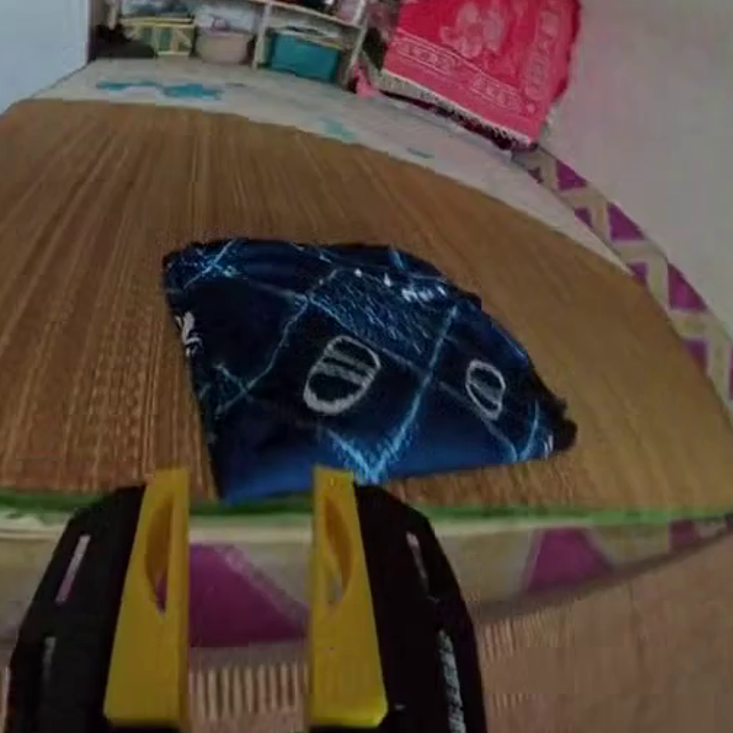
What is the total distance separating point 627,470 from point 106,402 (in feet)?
2.144

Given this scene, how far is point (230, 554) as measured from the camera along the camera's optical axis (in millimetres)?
237

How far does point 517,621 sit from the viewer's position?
302 millimetres

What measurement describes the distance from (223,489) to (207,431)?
51mm

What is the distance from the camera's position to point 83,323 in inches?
12.59

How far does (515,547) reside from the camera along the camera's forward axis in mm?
353

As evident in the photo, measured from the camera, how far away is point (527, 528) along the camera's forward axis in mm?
374

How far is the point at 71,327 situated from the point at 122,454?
148 mm

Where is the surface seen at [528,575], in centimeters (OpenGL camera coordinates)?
(15.8, -17.6, -33.8)

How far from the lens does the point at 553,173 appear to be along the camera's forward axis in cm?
213.0

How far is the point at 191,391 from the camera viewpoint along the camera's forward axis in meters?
0.313

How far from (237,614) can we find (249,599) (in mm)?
13

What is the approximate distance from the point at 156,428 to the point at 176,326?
0.116 metres

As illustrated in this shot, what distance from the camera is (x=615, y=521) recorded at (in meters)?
0.458

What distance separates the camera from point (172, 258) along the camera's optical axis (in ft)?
1.367

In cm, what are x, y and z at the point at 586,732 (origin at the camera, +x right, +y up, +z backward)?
(23.5, -30.5, -26.1)

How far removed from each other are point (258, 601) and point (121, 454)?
14.3 cm

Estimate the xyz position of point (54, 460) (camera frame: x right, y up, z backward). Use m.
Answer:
(-0.214, -0.056, -0.225)
